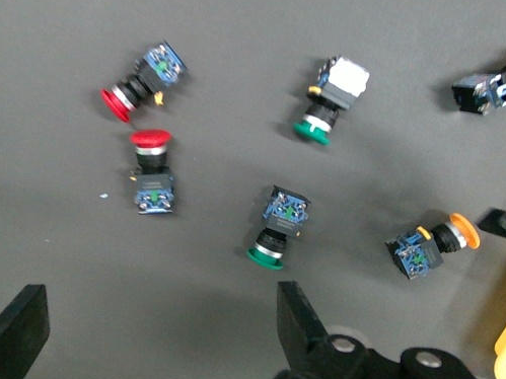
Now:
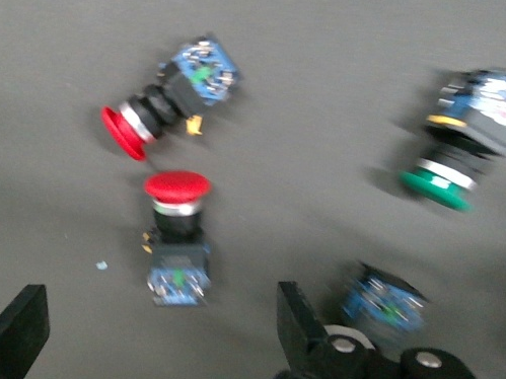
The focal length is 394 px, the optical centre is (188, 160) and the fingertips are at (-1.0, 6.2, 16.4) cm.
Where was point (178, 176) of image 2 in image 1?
[151, 131]
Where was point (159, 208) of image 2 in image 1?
[139, 151]
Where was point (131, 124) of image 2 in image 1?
[120, 99]
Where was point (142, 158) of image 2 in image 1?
[127, 121]
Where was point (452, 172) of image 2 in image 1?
[320, 122]
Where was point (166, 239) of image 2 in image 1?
[145, 172]
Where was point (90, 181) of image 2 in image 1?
[94, 139]
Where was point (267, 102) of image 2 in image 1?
[205, 83]
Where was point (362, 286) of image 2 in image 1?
[273, 198]
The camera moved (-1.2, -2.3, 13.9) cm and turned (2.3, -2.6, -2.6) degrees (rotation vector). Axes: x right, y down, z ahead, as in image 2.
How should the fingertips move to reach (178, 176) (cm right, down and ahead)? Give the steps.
Same point in image 1: (151, 131)
Lens distortion: small
Corrected for the turn = (151, 131) rotated by (-2.3, 2.6, 2.6) degrees = (170, 146)
Shift in y = 146 − 176 = -30 px
Pixels from centre = 146 − 160 = -14 px
Depth = (focal length × move down − pixels from centre × move ahead) ÷ shift = (394 × (-2.3) − (-14) × 13.9) ÷ (-30) = (-906.2 − (-194.6)) ÷ (-30) = -711.6 ÷ (-30) = 23.7 cm
Right of the camera = (x − centre x) × depth ÷ focal length = (178 − 188) × 23.7 ÷ 394 = -0.6 cm
Down from the camera = (y − centre y) × depth ÷ focal length = (176 − 160) × 23.7 ÷ 394 = 1.0 cm
From the fingertips = (right, down, depth) − fingertips = (-0.6, 1.0, 23.7) − (-1.0, 6.2, 16.4) = (0.4, -5.2, 7.3) cm
Between the fingers? no
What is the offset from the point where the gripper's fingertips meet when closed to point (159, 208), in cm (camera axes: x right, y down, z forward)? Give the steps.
Same point in image 1: (139, 151)
Lens distortion: small
Corrected for the turn = (139, 151) rotated by (-2.3, 2.6, 2.6) degrees = (157, 165)
Shift in y = 165 − 208 = -43 px
Pixels from centre = 165 − 160 = 5 px
Depth = (focal length × move down − pixels from centre × move ahead) ÷ shift = (394 × (-2.3) − 5 × 13.9) ÷ (-43) = (-906.2 − 69.5) ÷ (-43) = -975.7 ÷ (-43) = 22.7 cm
Right of the camera = (x − centre x) × depth ÷ focal length = (159 − 188) × 22.7 ÷ 394 = -1.7 cm
Down from the camera = (y − centre y) × depth ÷ focal length = (208 − 160) × 22.7 ÷ 394 = 2.8 cm
From the fingertips = (right, down, depth) − fingertips = (-1.7, 2.8, 22.7) − (-1.0, 6.2, 16.4) = (-0.7, -3.4, 6.3) cm
Between the fingers? no
